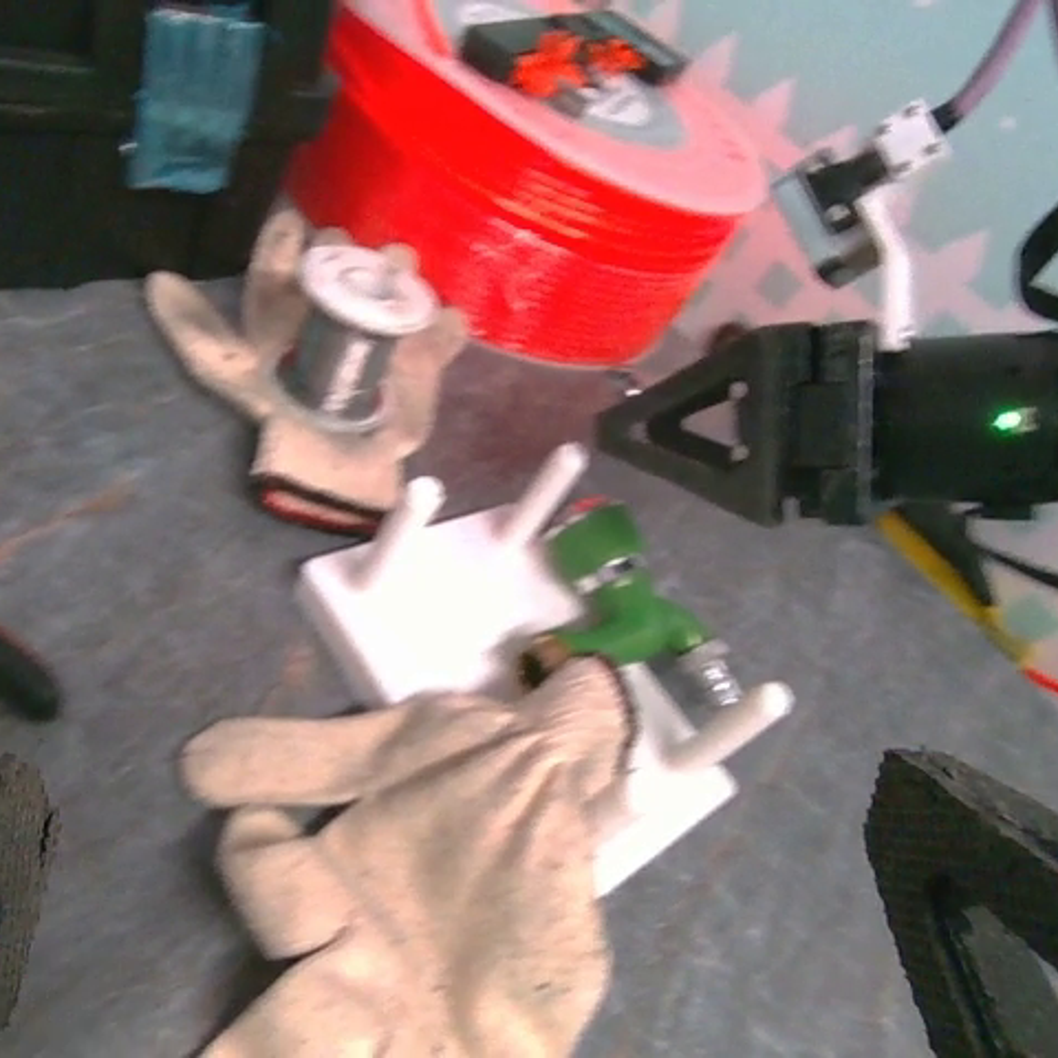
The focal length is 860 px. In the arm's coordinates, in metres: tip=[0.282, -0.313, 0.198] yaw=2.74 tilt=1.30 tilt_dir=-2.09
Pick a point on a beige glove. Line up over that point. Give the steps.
Beige glove: at (439, 920)
Going straight down, the gripper lands: below the image
Error right in the image ≈ 0.058 m
Error up in the image ≈ 0.068 m
Image right, in the arm's axes = (cos(yaw), sin(yaw)) = (cos(2.74), sin(2.74)) = (-0.920, 0.391)
Image up, in the arm's axes = (-sin(yaw), cos(yaw)) = (-0.391, -0.920)
Move = error right * image right + error up * image up = 0.058 * (-0.920, 0.391) + 0.068 * (-0.391, -0.920) = (-0.080, -0.040) m
New position = tip + move = (0.282, -0.313) + (-0.080, -0.040) = (0.202, -0.353) m
Distance to move = sqrt((-0.080)^2 + (-0.040)^2) = 0.089 m
Already lined up (within 0.02 m)? 0.089 >= 0.02, so no
